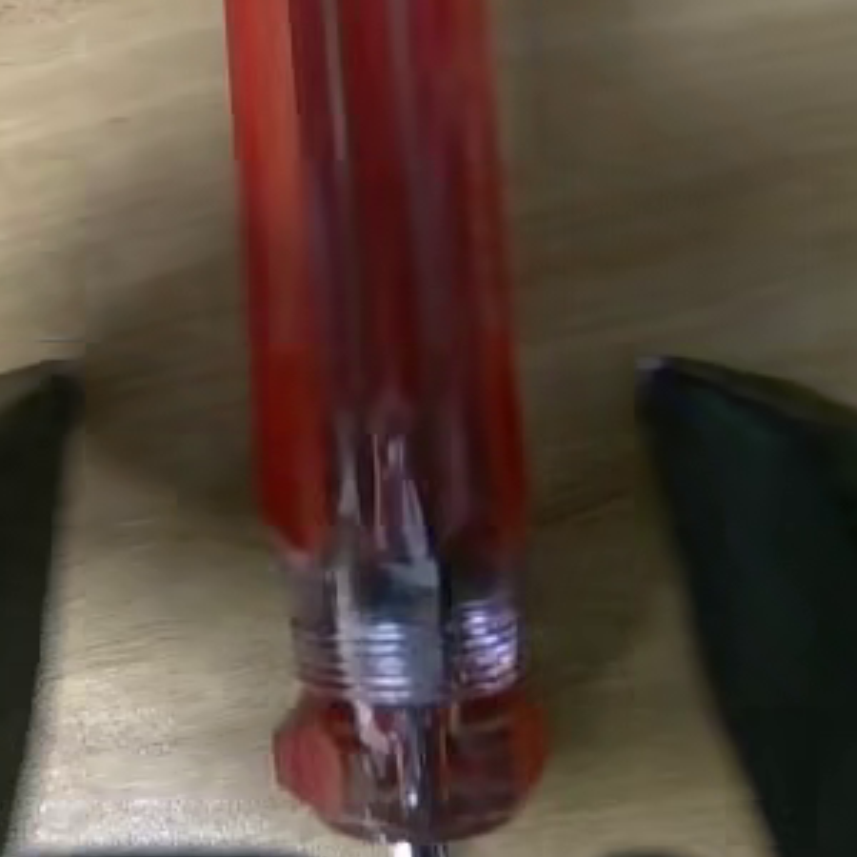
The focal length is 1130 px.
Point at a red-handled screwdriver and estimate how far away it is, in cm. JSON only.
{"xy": [378, 267], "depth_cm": 9.2}
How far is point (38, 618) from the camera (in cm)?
9.0
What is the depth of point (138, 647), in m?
0.109
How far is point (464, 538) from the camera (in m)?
0.092
